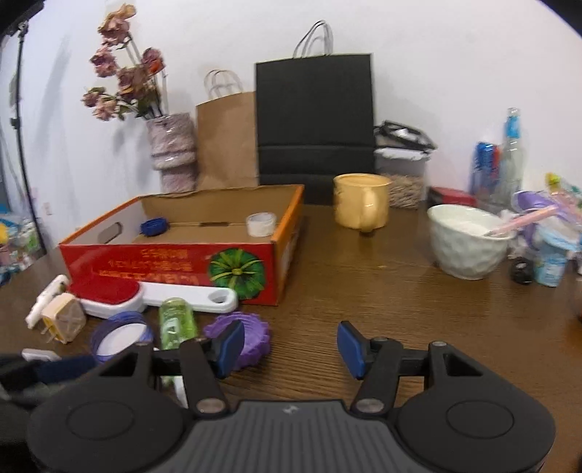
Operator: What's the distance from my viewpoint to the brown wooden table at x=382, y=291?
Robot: 28 cm
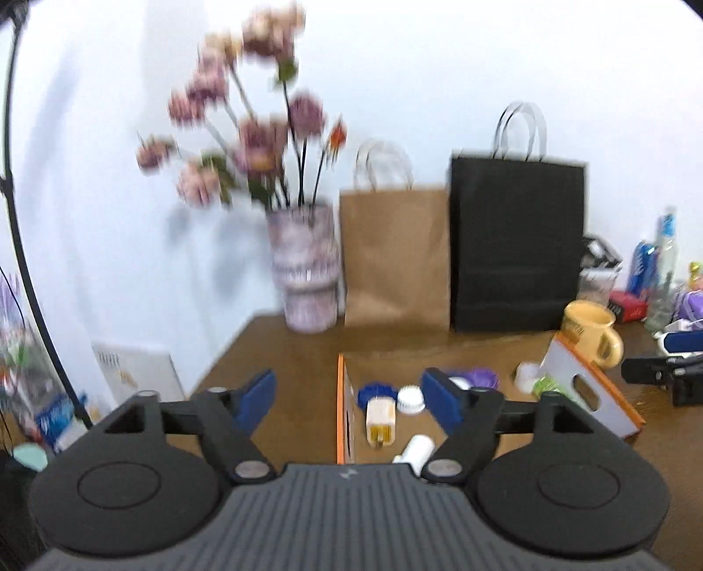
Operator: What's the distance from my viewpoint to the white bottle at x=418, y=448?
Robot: 32 cm
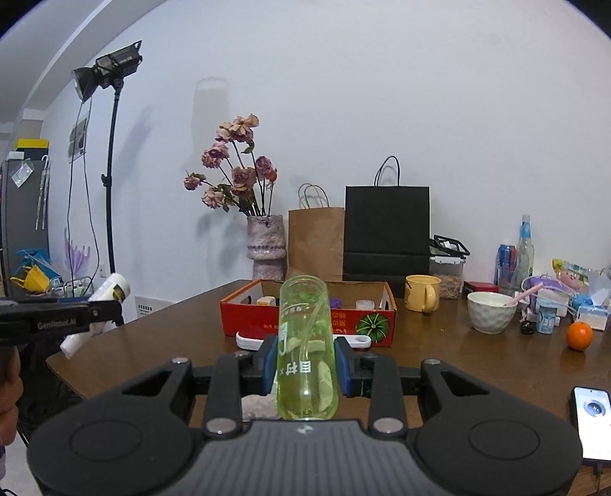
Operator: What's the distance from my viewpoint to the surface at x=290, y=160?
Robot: 96 cm
